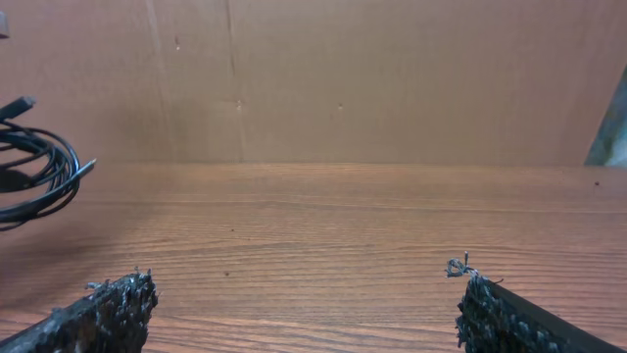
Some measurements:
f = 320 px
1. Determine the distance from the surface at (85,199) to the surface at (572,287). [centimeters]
About 68.0 cm.
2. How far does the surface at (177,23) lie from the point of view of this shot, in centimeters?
About 54.5 cm.
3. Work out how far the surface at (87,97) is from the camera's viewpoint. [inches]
About 24.0 in.
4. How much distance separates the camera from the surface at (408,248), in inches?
About 15.6 in.
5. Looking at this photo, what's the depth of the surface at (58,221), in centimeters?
About 46.2 cm.
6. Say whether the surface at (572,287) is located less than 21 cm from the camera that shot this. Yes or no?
No.
